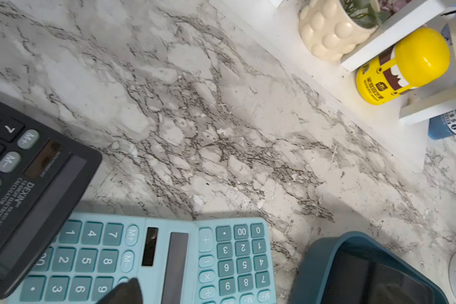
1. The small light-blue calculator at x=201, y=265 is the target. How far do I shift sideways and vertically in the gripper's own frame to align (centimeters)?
5.7 cm to the left / 13.1 cm down
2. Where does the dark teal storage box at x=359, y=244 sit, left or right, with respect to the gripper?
right
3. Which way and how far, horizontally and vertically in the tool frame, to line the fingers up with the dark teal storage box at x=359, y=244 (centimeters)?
13.1 cm to the right / 15.4 cm down
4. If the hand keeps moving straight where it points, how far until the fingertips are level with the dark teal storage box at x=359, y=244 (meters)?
0.175 m
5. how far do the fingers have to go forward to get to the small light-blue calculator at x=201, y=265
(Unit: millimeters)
126 mm
